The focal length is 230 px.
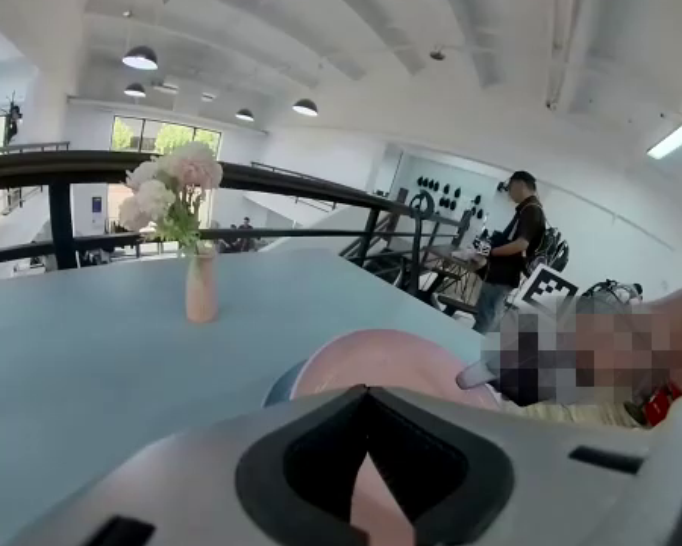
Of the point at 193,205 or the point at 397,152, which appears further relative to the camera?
the point at 397,152

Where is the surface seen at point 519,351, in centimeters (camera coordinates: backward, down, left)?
(-20.9, 9.0, -20.2)

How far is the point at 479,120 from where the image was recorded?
10.235ft

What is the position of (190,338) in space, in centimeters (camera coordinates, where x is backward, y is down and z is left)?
(-34.6, 11.0, 25.6)

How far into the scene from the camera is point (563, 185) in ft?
8.160

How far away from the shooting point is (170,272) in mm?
504

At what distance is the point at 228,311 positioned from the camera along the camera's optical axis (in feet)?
1.454

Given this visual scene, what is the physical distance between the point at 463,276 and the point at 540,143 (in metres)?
3.119

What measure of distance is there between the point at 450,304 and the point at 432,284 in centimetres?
53.9

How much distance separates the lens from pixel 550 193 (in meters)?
2.764

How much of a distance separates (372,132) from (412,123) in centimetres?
92.5

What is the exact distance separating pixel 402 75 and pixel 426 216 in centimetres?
455.7

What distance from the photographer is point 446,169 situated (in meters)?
5.067

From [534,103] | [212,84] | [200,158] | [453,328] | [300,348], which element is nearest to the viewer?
[200,158]

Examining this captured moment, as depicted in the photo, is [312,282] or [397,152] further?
[397,152]

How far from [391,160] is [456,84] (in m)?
2.495

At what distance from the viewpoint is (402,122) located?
400.4 centimetres

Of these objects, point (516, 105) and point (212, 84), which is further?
point (212, 84)

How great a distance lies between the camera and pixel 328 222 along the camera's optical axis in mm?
2987

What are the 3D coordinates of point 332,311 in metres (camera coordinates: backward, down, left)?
(-0.551, 0.094, 0.021)

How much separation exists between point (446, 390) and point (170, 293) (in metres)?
0.547

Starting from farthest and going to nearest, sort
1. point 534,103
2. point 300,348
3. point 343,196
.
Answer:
point 534,103 > point 343,196 > point 300,348

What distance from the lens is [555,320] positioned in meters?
0.183
